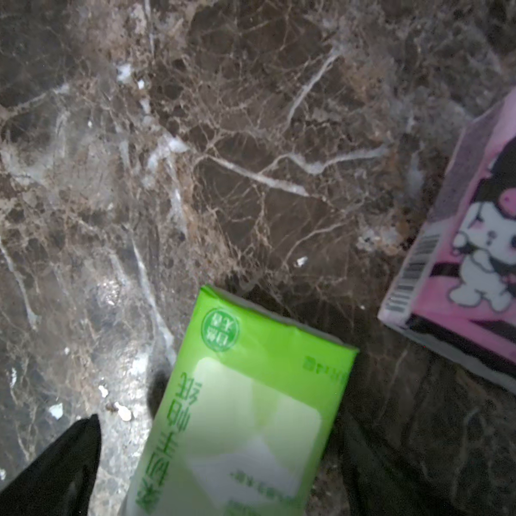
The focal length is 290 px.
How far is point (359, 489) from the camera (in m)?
0.082
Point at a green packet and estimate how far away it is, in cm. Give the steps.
Position in the image: (244, 420)
Opposite edges: (163, 399), (320, 456)
Size in the image = sqrt((320 - 163)^2 + (456 - 399)^2) = 167 px
Actual size: about 4.9 cm
Depth = focal length * actual size / size in the image = 290 * 4.9 / 167 = 8.5 cm
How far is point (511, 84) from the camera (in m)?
0.109
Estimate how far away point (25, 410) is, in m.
0.128
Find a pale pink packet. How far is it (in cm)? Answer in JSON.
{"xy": [510, 293], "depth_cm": 7.7}
